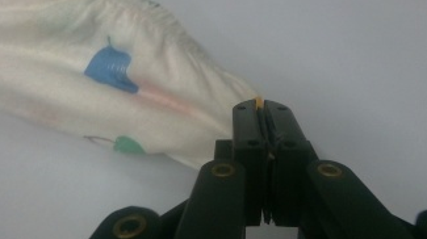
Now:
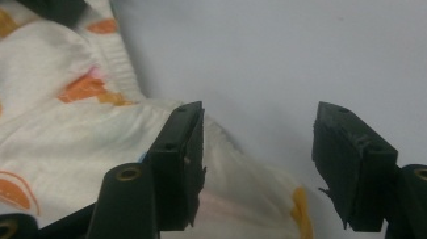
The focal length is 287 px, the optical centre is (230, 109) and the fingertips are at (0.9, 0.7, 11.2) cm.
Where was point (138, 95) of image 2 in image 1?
out of view
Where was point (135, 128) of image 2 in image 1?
[85, 17]
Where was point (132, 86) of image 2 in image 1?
out of view
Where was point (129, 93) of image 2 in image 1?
out of view
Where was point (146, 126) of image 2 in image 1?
[98, 18]
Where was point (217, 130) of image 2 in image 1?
[178, 30]
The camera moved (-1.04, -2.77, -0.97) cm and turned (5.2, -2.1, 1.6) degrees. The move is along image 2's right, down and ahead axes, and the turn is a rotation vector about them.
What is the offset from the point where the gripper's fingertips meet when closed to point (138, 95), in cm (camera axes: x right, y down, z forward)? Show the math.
Match in image 1: out of view, so can't triangulate
Depth ~ 15.2 cm
Right of the camera = (x - centre x) * depth / focal length = (138 - 230) * 15.2 / 287 = -4.9 cm
Down from the camera = (y - centre y) * depth / focal length = (95 - 109) * 15.2 / 287 = -0.7 cm
Offset = (right, down, depth) - fingertips = (-4.9, -0.7, 15.2) - (0.9, 0.7, 11.2) = (-5.8, -1.4, 4.0) cm
If I closed now, would that point be between the fingertips? no
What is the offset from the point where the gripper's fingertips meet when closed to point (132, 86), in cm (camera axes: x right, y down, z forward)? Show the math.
Match in image 1: out of view, so can't triangulate
Depth ~ 15.5 cm
Right of the camera = (x - centre x) * depth / focal length = (132 - 230) * 15.5 / 287 = -5.3 cm
Down from the camera = (y - centre y) * depth / focal length = (86 - 109) * 15.5 / 287 = -1.2 cm
Offset = (right, down, depth) - fingertips = (-5.3, -1.2, 15.5) - (0.9, 0.7, 11.2) = (-6.2, -1.9, 4.3) cm
If I closed now, would that point be between the fingertips? no
